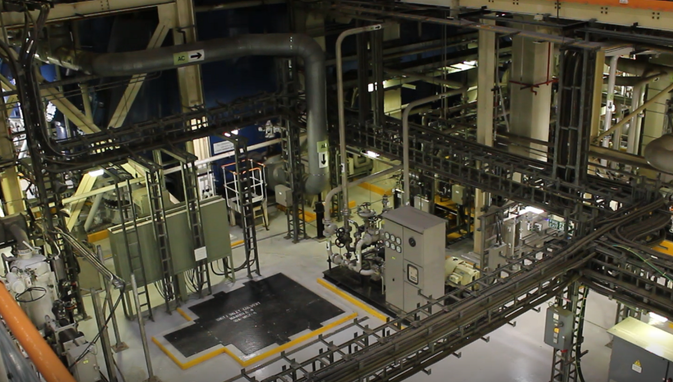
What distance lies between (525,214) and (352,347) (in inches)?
178

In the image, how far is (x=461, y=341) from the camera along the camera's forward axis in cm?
934

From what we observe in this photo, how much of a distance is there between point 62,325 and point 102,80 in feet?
23.5

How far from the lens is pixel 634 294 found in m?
9.53

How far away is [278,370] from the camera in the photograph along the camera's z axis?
40.7 ft

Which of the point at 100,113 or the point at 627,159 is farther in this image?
the point at 100,113

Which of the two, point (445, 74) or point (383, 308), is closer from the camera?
point (383, 308)

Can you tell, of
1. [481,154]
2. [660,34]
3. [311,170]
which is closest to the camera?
[660,34]

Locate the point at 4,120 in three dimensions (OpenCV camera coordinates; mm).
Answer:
(-6336, -1348, 13099)

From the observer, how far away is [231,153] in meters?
17.3

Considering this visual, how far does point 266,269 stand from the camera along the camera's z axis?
1585 cm

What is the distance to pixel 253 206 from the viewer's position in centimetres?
1722

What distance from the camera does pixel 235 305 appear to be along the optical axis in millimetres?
14474

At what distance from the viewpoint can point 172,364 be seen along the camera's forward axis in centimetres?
1267

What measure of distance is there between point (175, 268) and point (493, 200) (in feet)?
23.4

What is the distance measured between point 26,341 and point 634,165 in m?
12.2

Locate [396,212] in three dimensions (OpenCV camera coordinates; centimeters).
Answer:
(114, 41, 1307)

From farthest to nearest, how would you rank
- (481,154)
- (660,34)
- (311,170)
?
(311,170)
(481,154)
(660,34)

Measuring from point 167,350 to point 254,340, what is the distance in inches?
64.4

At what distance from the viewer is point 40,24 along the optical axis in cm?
1187

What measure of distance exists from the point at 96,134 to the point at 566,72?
345 inches

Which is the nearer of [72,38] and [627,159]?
[627,159]

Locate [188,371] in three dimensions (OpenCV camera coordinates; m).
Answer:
(-2.67, 3.26, 12.45)
